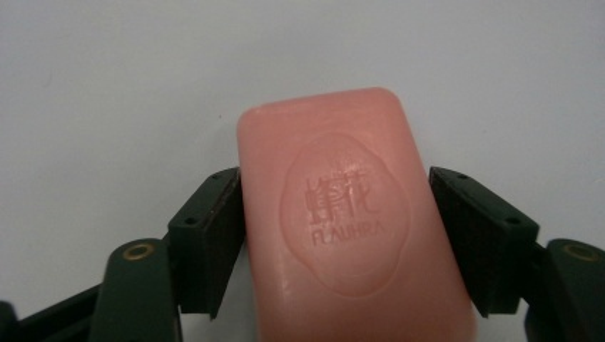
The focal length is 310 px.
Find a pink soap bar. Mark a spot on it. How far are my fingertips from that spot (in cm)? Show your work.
Where the fingertips would meet: pixel (329, 191), depth ≈ 11.4 cm
Pink soap bar: pixel (358, 281), depth ≈ 6.6 cm
Ahead = object depth - fingertip depth = 6.6 - 11.4 = -4.8 cm
Right of the fingertips ≈ 0.2 cm
Down from the fingertips ≈ 1.6 cm
Straight-line distance = √(ahead² + right² + down²) = √((-4.8)² + 0.2² + 1.6²) = 5.1 cm
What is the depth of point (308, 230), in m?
0.080
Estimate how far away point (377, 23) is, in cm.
14.3
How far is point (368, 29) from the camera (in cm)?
14.2
